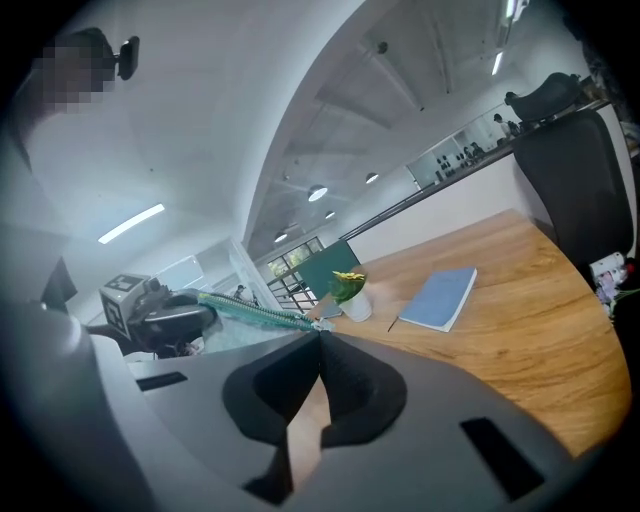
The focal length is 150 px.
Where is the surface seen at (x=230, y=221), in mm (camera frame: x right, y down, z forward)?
(-2103, -821, 3157)

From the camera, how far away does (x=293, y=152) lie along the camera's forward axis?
3261 millimetres

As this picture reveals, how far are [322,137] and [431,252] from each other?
412.2 centimetres

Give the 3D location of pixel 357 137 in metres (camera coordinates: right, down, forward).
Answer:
(1.094, -3.617, 3.824)

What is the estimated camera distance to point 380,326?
0.384 m

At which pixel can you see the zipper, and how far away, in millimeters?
(249, 313), 164 millimeters

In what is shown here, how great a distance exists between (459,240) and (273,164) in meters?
1.848

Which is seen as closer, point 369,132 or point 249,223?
point 249,223

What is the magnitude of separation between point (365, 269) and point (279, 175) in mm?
3677

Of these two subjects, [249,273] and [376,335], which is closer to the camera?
[376,335]

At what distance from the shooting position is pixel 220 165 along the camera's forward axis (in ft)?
7.328

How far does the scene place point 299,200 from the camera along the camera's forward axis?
493.1 cm

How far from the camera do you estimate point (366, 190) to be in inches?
229.87

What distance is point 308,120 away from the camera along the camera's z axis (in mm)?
2601

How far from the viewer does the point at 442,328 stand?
0.787 ft

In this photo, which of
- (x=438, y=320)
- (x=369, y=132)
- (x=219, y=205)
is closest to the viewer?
(x=438, y=320)

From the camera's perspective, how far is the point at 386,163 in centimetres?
501.5

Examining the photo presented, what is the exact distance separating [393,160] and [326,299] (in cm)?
633.6
